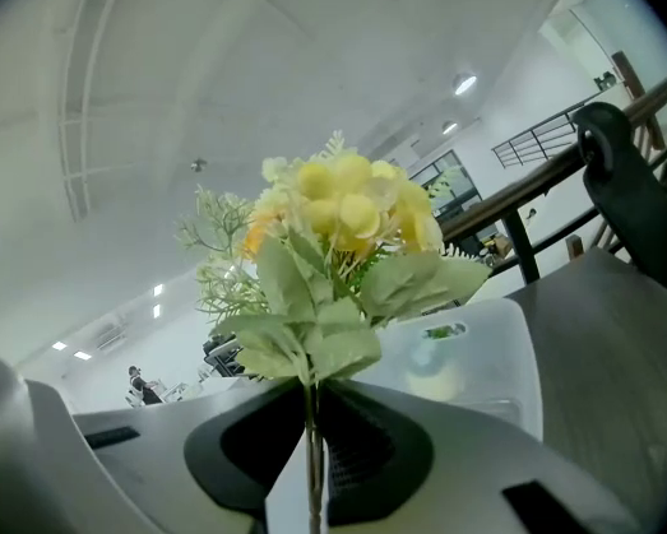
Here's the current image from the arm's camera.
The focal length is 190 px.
Prompt: depth of pixel 403,371
Response: 34.7 centimetres

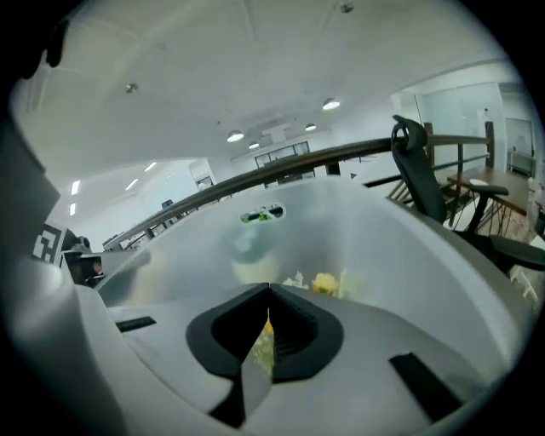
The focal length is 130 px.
Prompt: depth of pixel 209,170
Response: 490.3 centimetres

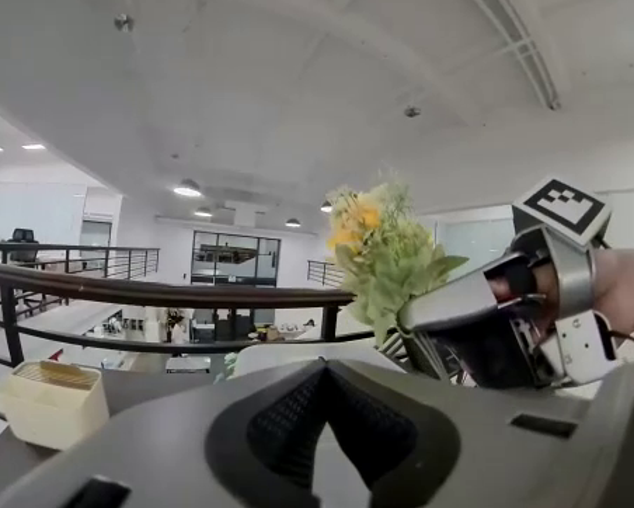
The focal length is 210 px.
Prompt: depth of pixel 250,330
Response: 662.0 centimetres

